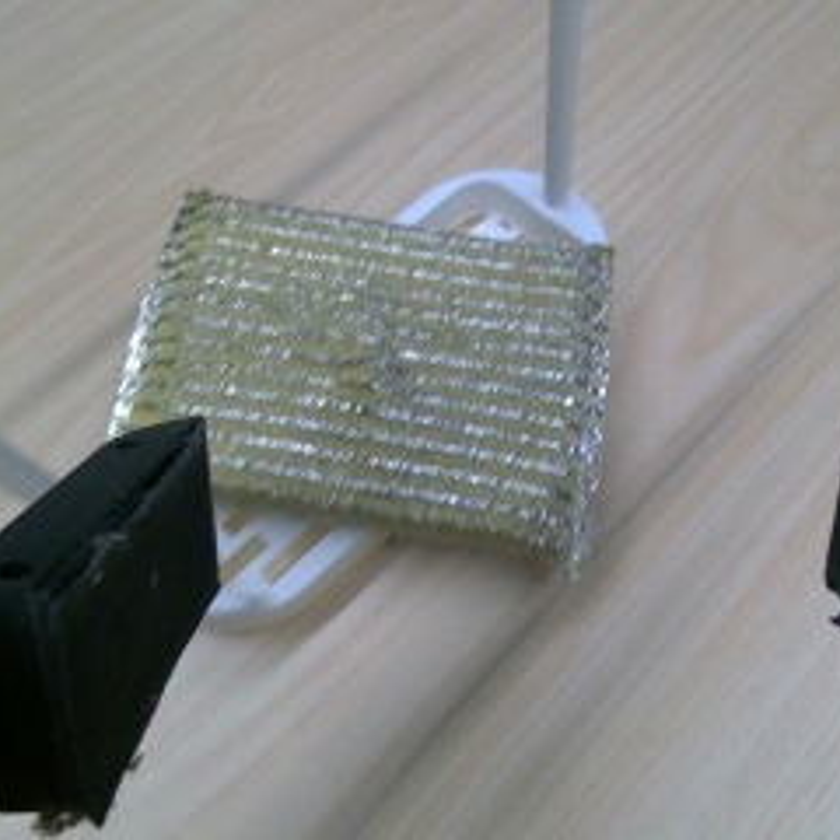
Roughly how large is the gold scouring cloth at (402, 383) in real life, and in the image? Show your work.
True size ≈ 12.6 cm
Endpoints: (130, 346), (605, 412)
Size in the image = √((605 - 130)² + (412 - 346)²) = 480 px
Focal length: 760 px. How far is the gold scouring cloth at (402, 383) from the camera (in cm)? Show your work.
Distance = focal length × true size / size in the image = 760 × 12.6 / 480 = 19.9 cm
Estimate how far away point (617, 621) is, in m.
0.203
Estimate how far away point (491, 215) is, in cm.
24.0
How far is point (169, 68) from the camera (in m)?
0.302
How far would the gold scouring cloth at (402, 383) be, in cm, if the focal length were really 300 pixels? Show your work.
Distance = focal length × true size / size in the image = 300 × 12.6 / 480 = 7.9 cm
